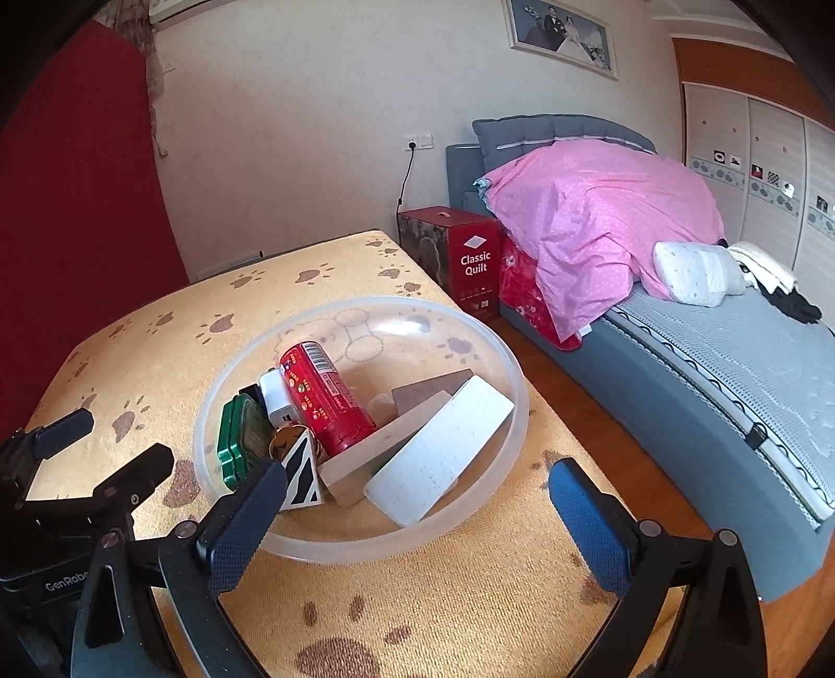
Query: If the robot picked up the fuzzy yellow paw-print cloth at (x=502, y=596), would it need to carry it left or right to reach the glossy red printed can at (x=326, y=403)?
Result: left
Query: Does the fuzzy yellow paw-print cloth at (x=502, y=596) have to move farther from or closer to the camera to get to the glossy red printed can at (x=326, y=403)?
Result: farther
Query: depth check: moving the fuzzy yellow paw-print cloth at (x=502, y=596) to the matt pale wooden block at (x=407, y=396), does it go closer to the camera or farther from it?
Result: farther
